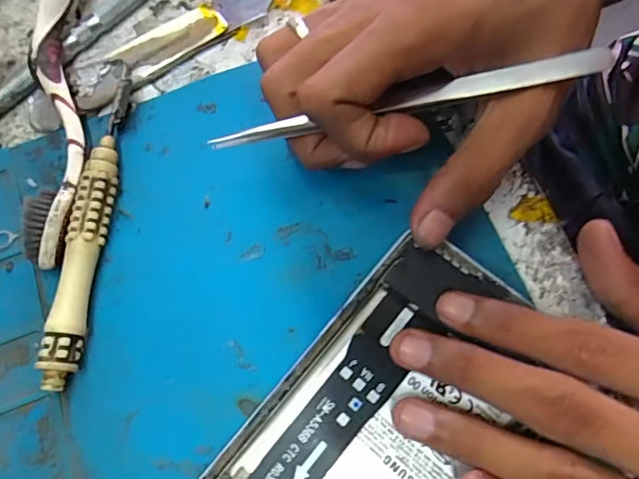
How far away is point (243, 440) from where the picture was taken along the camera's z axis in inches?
6.13

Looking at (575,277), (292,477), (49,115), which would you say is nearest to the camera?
(292,477)

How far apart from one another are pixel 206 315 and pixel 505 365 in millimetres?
102

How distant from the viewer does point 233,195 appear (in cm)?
19.1

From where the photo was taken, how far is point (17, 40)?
0.221m

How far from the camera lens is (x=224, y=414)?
166 mm

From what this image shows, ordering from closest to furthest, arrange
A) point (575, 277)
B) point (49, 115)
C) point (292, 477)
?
1. point (292, 477)
2. point (575, 277)
3. point (49, 115)

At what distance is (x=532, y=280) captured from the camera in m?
0.177

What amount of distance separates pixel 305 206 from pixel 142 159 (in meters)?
0.070

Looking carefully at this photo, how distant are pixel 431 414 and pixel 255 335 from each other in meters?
0.066

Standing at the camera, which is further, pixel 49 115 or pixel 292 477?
pixel 49 115

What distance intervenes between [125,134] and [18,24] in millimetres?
83

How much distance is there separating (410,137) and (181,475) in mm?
132

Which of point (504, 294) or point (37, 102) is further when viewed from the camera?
point (37, 102)

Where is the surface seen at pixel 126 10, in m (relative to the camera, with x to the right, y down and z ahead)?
(-0.086, -0.103, 0.220)

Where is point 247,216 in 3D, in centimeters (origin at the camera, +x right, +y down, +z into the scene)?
(-2.8, -0.9, 18.8)

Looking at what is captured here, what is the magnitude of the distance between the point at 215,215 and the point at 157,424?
7.7cm

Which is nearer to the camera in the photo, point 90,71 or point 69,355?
point 69,355

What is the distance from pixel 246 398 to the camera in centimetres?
16.7

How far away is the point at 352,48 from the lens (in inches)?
5.81

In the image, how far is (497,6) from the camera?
149 mm

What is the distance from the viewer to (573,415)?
0.131 m

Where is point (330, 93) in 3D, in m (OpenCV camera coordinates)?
(0.003, -0.043, 0.144)
